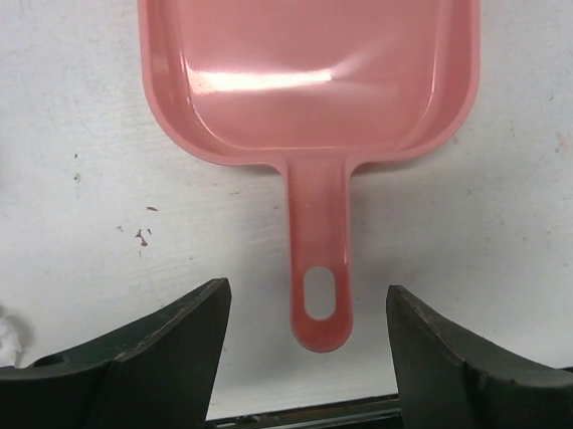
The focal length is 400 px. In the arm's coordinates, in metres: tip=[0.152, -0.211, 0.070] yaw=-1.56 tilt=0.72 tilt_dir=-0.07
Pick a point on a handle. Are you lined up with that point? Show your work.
Handle: pixel (316, 181)
Spot straight below the gripper: (305, 278)
Offset right in the image ≈ 0.005 m
Offset up in the image ≈ 0.041 m
Image right, in the arm's axes = (cos(yaw), sin(yaw)) = (cos(-1.56), sin(-1.56)) = (0.011, -1.000)
Image up, in the arm's axes = (-sin(yaw), cos(yaw)) = (1.000, 0.011)
Move = offset right × image right + offset up × image up = 0.005 × (0.011, -1.000) + 0.041 × (1.000, 0.011) = (0.041, -0.005) m
Goal = tip + move = (0.152, -0.211) + (0.041, -0.005) = (0.193, -0.216) m
Distance to move = √(0.041² + (-0.005)²) = 0.041 m
Lined up (within 0.02 m)? 0.041 ≥ 0.02, so no
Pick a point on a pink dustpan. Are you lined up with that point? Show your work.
Pink dustpan: pixel (314, 89)
Spot straight below the gripper: (305, 278)
Offset right in the image ≈ 0.005 m
Offset up in the image ≈ 0.084 m
Image right, in the arm's axes = (cos(yaw), sin(yaw)) = (cos(-1.56), sin(-1.56)) = (0.011, -1.000)
Image up, in the arm's axes = (-sin(yaw), cos(yaw)) = (1.000, 0.011)
Move = offset right × image right + offset up × image up = 0.005 × (0.011, -1.000) + 0.084 × (1.000, 0.011) = (0.084, -0.004) m
Goal = tip + move = (0.152, -0.211) + (0.084, -0.004) = (0.236, -0.215) m
Distance to move = √(0.084² + (-0.004)²) = 0.084 m
Lined up (within 0.02 m)? 0.084 ≥ 0.02, so no
